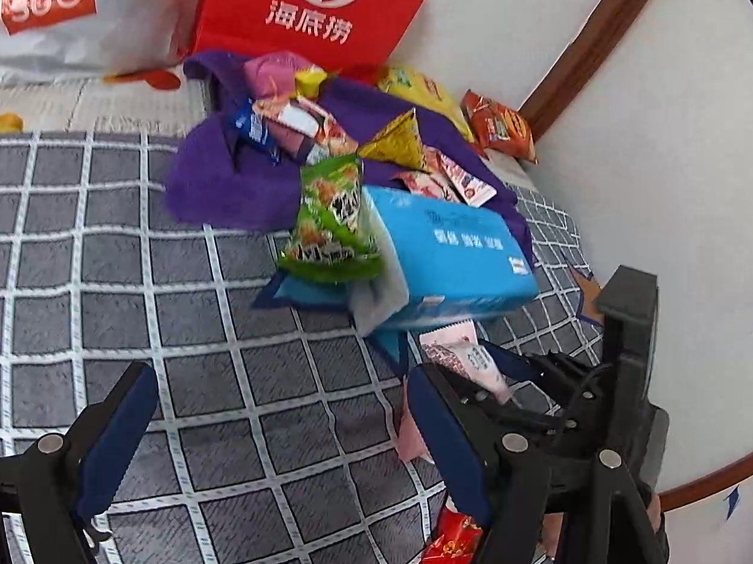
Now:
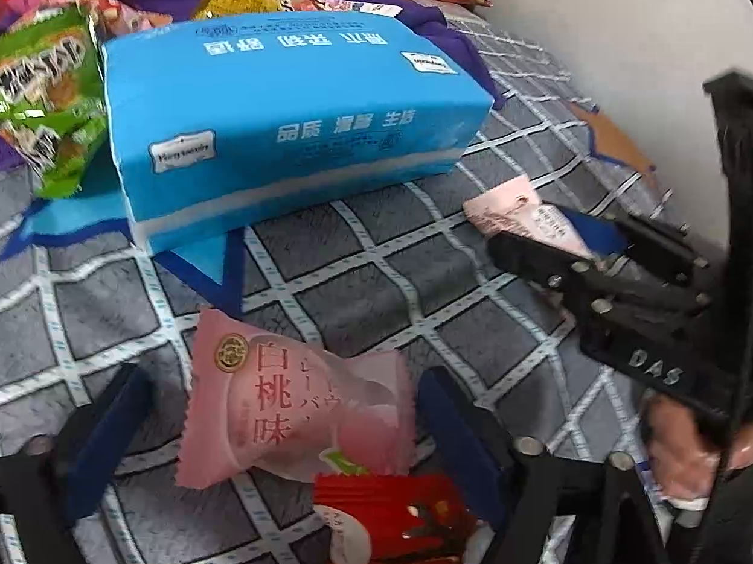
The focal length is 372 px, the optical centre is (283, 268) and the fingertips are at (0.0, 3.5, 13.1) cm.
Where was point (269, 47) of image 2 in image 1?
[460, 243]
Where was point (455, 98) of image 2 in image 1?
[527, 292]
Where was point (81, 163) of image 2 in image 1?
[347, 270]
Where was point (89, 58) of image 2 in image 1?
[361, 197]
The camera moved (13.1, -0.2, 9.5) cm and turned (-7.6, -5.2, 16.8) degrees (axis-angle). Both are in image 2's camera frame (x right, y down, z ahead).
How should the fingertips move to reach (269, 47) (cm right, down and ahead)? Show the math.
Match in image 1: (460, 243)
Lens distortion: too large to triangulate
Estimated depth ≈ 12.1 cm
Right of the camera ≈ -0.5 cm
Down from the camera ≈ -8.3 cm
From the fingertips = (right, down, depth) − fingertips = (-0.5, -8.3, 12.1) − (0.0, 3.5, 13.1) = (-0.5, -11.8, -1.0) cm
Would closing now pinch that exact spot? no
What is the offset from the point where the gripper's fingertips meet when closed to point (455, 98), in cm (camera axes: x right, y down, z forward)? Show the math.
Match in image 1: (527, 292)
Lens distortion: too large to triangulate
Estimated depth ≈ 12.8 cm
Right of the camera ≈ 7.0 cm
Down from the camera ≈ -6.9 cm
From the fingertips = (right, down, depth) − fingertips = (7.0, -6.9, 12.8) − (0.0, 3.5, 13.1) = (7.0, -10.4, -0.3) cm
Would closing now pinch that exact spot? no
